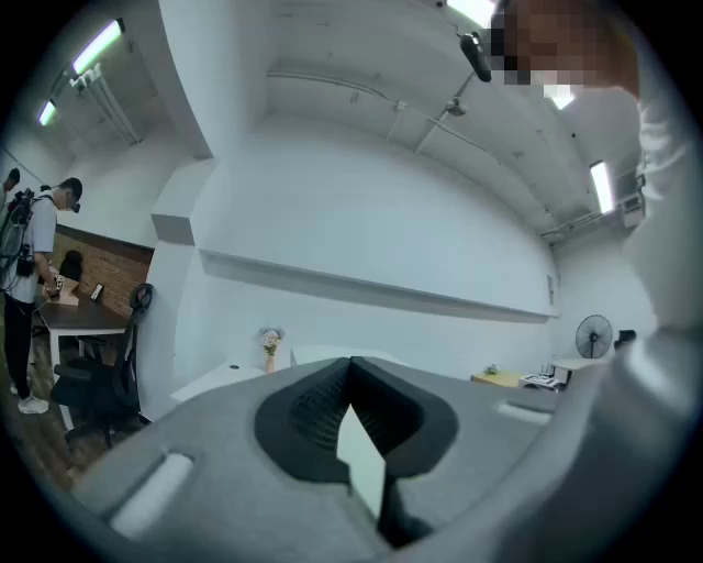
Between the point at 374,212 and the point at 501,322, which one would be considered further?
the point at 501,322

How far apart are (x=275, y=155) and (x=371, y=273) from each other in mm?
1342

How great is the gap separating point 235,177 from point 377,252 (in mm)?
1330

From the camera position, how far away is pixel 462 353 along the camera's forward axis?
4.658 ft

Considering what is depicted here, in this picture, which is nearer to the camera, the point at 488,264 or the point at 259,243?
the point at 259,243

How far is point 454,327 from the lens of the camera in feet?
4.75

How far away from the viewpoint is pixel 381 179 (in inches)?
54.87

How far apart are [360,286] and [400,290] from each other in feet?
1.15

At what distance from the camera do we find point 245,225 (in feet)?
3.40

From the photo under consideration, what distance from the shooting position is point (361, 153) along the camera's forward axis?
55.53 inches

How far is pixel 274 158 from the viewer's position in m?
1.19

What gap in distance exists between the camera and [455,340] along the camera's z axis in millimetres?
1422

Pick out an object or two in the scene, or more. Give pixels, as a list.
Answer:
- board (363, 456)

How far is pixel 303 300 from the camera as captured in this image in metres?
1.19

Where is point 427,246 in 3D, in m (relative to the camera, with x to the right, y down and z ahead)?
(0.659, -0.288, 1.359)

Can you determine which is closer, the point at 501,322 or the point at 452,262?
the point at 452,262

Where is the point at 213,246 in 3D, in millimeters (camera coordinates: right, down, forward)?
(-973, -231, 955)

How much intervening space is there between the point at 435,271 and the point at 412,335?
58.8 cm
